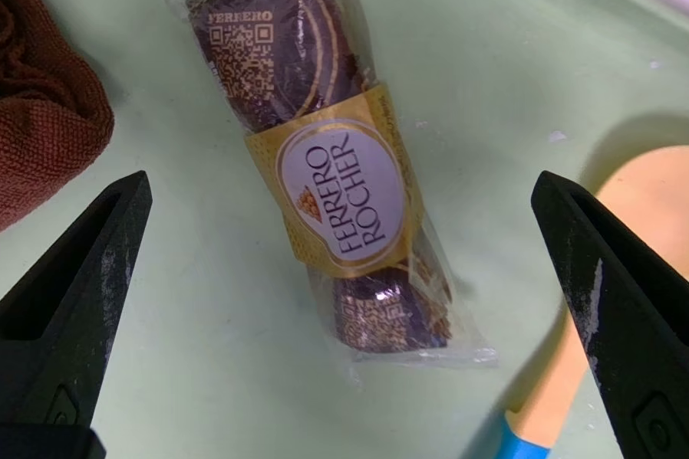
The position of the food packet at x=304, y=91, relative to the blue handle at x=522, y=457 in the camera's left/right, up/down and forward/back directions, is 7cm to the left, 11cm up and 4cm back.
Relative to the pale oval label, the blue handle is on the right in the image.
The answer for where the food packet is vertically in the image relative to the pale oval label is up.
